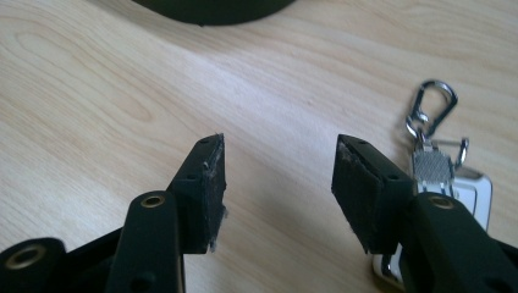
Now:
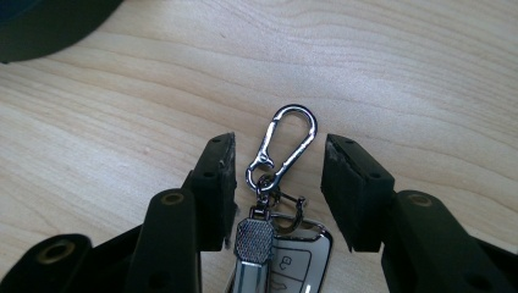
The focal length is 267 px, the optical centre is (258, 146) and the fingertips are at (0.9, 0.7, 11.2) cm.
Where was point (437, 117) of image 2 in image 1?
out of view
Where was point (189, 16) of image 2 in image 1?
[347, 14]
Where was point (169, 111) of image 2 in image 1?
[330, 75]
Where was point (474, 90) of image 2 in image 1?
out of view
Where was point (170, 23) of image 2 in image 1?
[333, 17]
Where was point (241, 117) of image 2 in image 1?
[389, 86]
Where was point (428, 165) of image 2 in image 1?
out of view
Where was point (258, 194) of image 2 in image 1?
[421, 138]
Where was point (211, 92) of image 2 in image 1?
[365, 65]
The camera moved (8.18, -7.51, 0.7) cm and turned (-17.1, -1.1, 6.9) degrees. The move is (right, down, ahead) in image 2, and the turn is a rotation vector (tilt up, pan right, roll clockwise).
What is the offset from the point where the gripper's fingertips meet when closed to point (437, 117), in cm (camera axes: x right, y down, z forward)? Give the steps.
In image 1: out of view, so can't triangulate
Estimated depth ≈ 12.9 cm
Right of the camera ≈ 8.8 cm
Down from the camera ≈ -1.4 cm
Offset = (right, down, depth) − fingertips = (8.8, -1.4, 12.9) − (0.9, 0.7, 11.2) = (7.9, -2.1, 1.7) cm
Is that point where the fingertips would close? no
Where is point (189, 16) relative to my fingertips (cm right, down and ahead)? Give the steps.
In image 1: (347, 14)
Lens distortion: small
Corrected for the turn = (347, 14) rotated by (17.1, 1.1, -6.9) degrees = (349, -122)
Shift in x = 349 − 189 = 160 px
Pixels from centre = 349 − 258 = 91 px
Depth = (focal length × move right − pixels from centre × move ahead) ÷ shift = (267 × 8.18 − 91 × 0.7) ÷ 160 = (2184.06 − 63.7) ÷ 160 = 2120.36 ÷ 160 = 13.3 cm
Right of the camera = (x − centre x) × depth ÷ focal length = (189 − 258) × 13.3 ÷ 267 = -3.4 cm
Down from the camera = (y − centre y) × depth ÷ focal length = (16 − 146) × 13.3 ÷ 267 = -6.5 cm
Offset = (right, down, depth) − fingertips = (-3.4, -6.5, 13.3) − (0.9, 0.7, 11.2) = (-4.3, -7.2, 2.1) cm
Is that point where the fingertips would close? no
